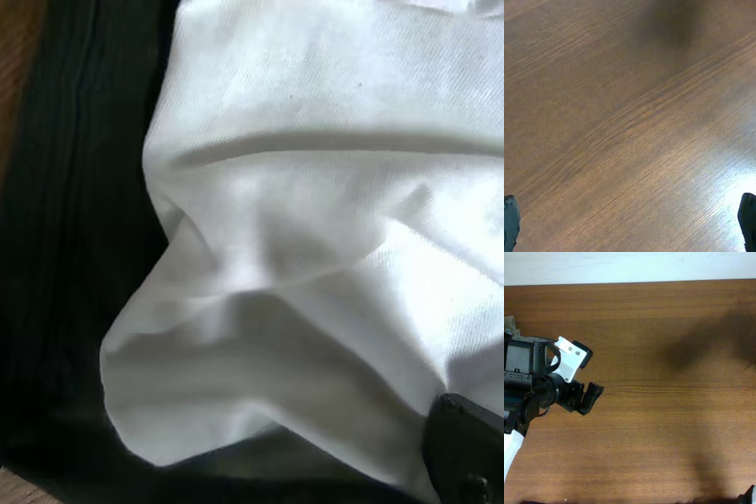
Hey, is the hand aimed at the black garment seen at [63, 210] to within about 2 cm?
no

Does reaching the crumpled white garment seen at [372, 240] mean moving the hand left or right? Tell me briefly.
Right.

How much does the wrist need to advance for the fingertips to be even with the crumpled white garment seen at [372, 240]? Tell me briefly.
About 0.8 cm.

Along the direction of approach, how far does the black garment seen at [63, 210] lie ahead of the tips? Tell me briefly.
2.4 cm more.

